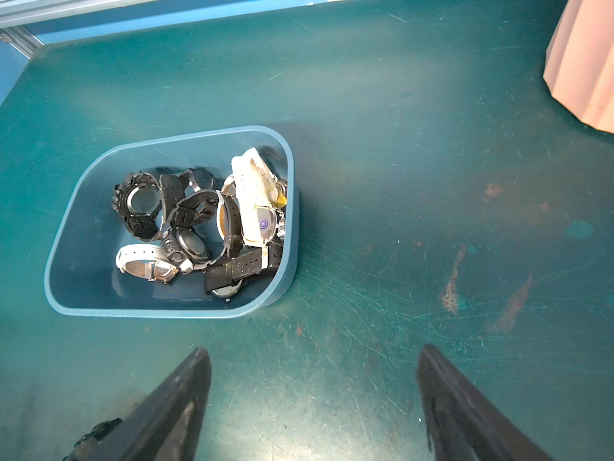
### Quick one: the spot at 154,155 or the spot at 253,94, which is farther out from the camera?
spot at 253,94

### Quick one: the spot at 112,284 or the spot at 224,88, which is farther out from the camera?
spot at 224,88

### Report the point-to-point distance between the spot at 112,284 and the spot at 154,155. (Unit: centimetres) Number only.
14.4

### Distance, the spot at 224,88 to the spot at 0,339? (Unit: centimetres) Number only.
40.6

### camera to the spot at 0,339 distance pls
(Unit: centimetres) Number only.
31.1

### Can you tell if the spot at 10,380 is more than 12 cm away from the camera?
yes

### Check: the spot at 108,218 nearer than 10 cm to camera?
no

